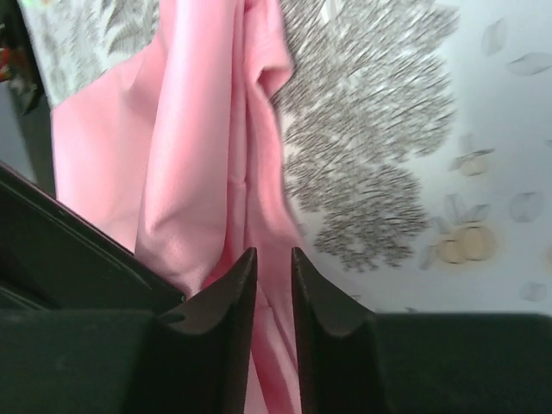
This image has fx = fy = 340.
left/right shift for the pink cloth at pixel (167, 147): left: 3.4 centimetres
